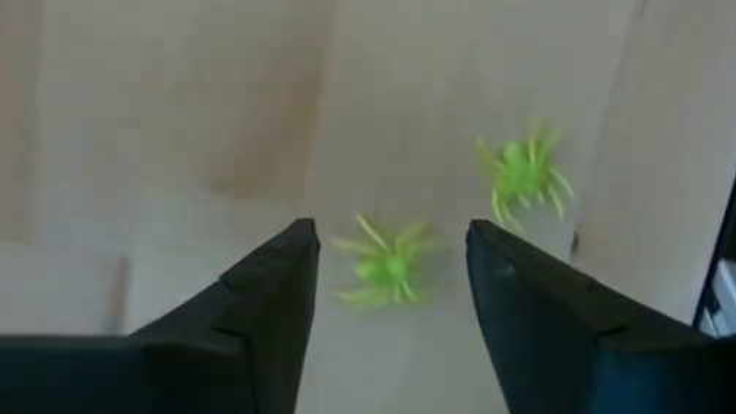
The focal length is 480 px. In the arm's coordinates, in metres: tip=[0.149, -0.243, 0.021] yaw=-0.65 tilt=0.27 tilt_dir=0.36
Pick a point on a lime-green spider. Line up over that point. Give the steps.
Lime-green spider: pixel (528, 180)
Going straight down, the gripper lands at: (368, 207)
Gap right in the image ≈ 0.053 m
Gap up in the image ≈ 0.008 m
Image right, in the arm's axes = (cos(yaw), sin(yaw)) = (cos(-0.65), sin(-0.65)) = (0.796, -0.605)
Image up, in the arm's axes = (-sin(yaw), cos(yaw)) = (0.605, 0.796)
Move = gap right × image right + gap up × image up = 0.053 × (0.796, -0.605) + 0.008 × (0.605, 0.796) = (0.047, -0.026) m
New position = tip + move = (0.149, -0.243) + (0.047, -0.026) = (0.196, -0.269) m
Length of the move = √(0.047² + (-0.026)²) = 0.054 m
Already lined up (within 0.02 m)? 0.054 ≥ 0.02, so no
